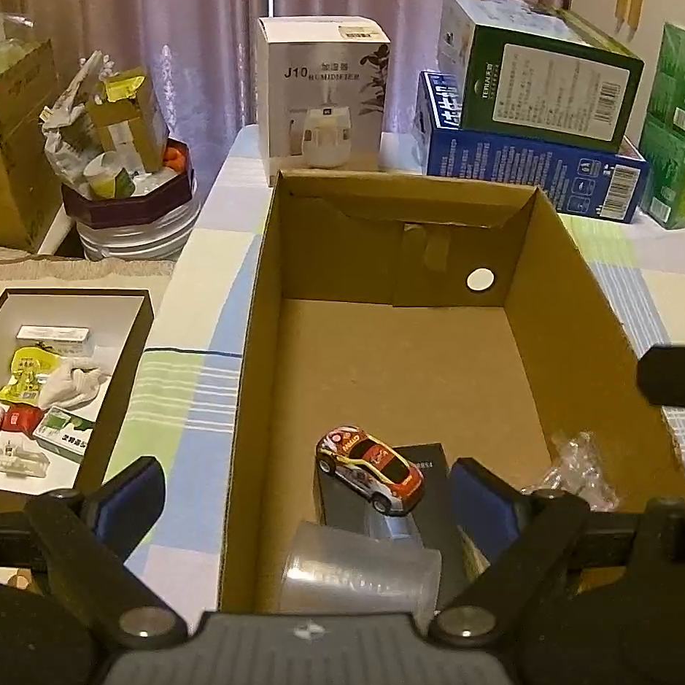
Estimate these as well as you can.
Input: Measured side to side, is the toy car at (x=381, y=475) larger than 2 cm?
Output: yes
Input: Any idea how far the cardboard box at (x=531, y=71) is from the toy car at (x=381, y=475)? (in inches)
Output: Best guess: 18.3 in.
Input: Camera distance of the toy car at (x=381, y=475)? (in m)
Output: 0.280 m or so.
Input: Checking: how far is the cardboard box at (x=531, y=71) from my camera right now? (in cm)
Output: Depth: 50.0 cm.
